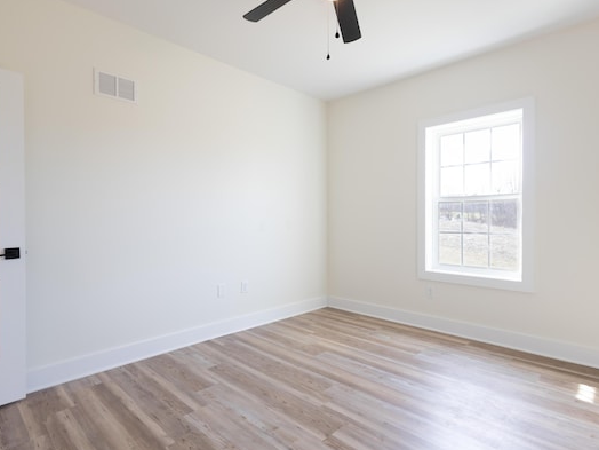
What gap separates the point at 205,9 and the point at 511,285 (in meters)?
3.59

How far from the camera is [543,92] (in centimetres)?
290

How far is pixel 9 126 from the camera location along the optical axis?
7.90 feet

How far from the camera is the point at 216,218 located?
3.66 m

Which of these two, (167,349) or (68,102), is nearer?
(68,102)

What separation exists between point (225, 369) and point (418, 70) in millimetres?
3552

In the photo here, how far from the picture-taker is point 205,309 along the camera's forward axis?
3.57 m

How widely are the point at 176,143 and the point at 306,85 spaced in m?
1.81

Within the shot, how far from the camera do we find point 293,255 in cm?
445

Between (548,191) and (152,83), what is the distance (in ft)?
12.1

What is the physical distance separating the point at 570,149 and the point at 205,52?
11.5ft

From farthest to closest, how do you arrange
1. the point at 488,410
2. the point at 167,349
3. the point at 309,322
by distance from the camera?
the point at 309,322
the point at 167,349
the point at 488,410

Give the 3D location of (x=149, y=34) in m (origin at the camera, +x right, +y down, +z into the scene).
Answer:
(-1.34, -1.71, 3.15)

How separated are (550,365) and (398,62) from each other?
3.14 meters

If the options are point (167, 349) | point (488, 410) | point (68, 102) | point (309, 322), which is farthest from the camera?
point (309, 322)

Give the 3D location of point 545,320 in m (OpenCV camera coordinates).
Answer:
(2.22, 0.85, 2.93)

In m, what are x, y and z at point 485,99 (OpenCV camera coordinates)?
(1.85, -1.25, 3.27)

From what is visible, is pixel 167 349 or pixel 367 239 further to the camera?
pixel 367 239

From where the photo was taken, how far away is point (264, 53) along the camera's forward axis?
3.43m

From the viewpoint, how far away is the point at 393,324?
3927 millimetres

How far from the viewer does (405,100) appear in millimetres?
3912

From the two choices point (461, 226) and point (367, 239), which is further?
point (367, 239)

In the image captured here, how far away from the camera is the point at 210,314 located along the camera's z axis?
11.9 feet
